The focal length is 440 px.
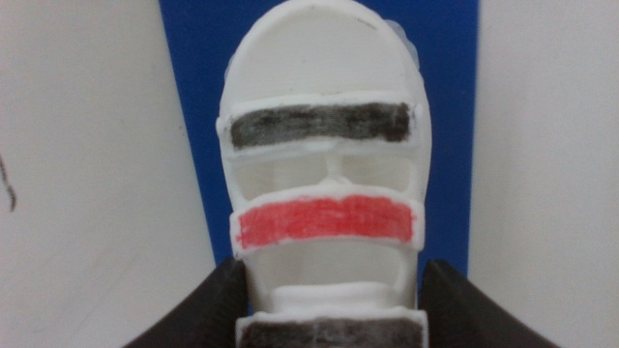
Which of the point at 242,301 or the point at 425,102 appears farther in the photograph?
the point at 425,102

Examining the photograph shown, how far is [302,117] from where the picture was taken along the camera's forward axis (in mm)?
94

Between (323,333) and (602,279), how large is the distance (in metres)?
0.16

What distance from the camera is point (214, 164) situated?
153 mm

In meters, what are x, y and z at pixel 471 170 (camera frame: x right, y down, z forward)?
(0.063, -0.002, 0.164)

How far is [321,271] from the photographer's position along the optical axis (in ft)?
0.30

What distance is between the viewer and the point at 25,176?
0.15 meters

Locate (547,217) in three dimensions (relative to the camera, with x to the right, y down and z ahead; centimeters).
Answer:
(9.7, 1.6, 17.4)

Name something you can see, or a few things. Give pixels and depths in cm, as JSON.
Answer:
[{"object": "mat", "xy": [198, 97], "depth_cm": 14.5}, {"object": "shoe", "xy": [324, 116], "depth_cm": 9.3}]

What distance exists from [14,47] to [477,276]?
0.19m

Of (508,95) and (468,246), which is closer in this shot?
(508,95)

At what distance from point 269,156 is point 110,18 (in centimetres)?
7.9

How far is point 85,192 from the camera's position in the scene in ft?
0.50

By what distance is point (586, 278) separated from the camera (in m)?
0.19

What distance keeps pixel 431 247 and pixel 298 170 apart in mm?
99

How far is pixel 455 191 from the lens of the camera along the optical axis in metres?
0.17

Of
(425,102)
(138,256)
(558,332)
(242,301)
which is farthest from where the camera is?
(558,332)

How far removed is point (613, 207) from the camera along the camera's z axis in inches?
6.89
